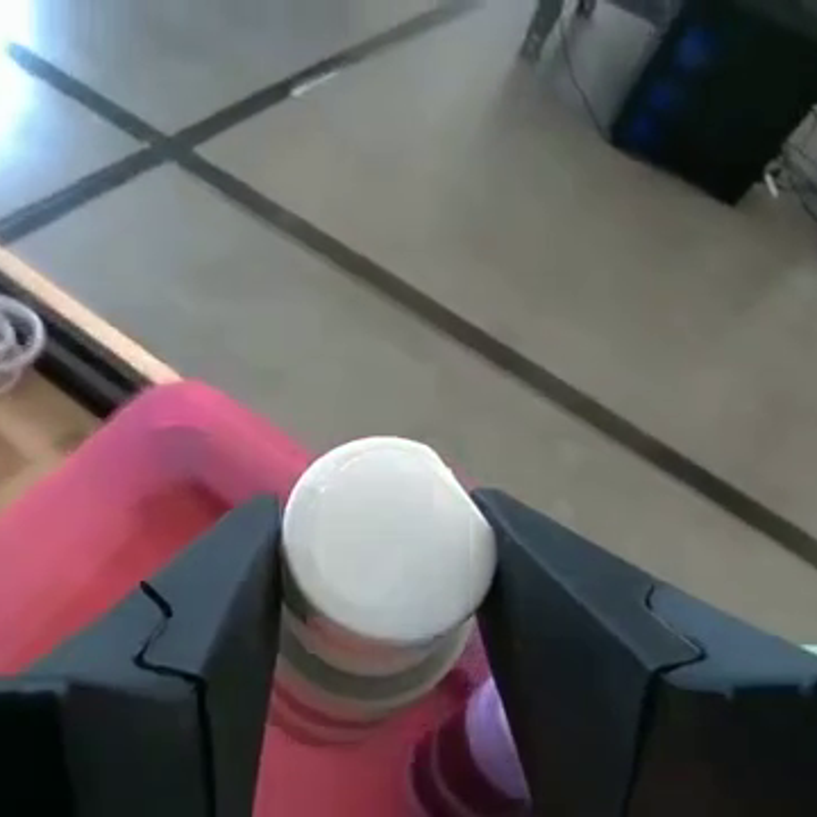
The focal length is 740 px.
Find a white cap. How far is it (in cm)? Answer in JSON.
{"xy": [386, 532], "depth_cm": 8.9}
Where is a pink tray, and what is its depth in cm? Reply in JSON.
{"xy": [184, 455], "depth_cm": 27.7}
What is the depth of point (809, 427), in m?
1.717
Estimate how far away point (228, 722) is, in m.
0.067
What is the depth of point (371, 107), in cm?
221.6
